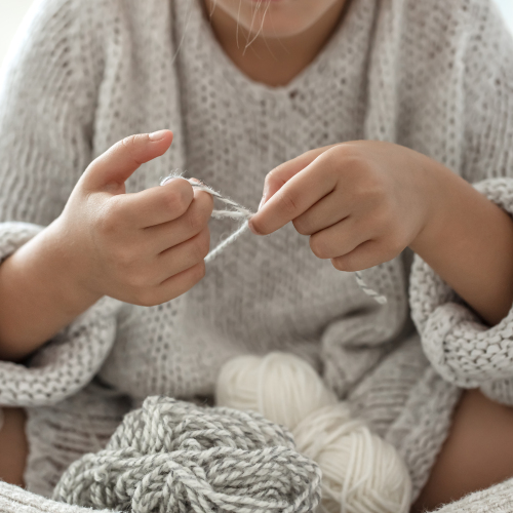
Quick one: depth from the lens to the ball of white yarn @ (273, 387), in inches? about 19.5 in
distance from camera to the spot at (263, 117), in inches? about 21.5 in
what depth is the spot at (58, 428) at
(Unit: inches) about 20.0 in
